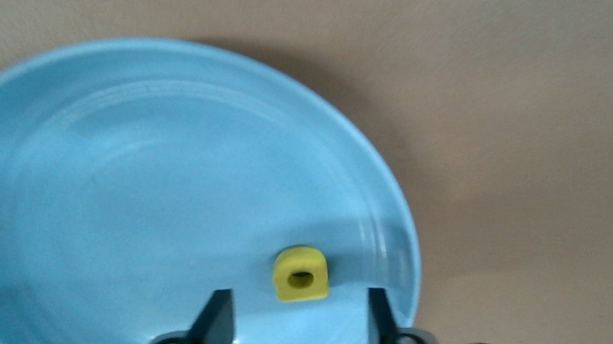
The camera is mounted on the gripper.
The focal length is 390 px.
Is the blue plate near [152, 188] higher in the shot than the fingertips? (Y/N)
Y.
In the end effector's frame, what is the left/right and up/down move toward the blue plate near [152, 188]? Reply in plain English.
Move 6.4 cm left and 5.0 cm up.
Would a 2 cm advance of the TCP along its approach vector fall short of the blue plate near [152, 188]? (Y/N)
N
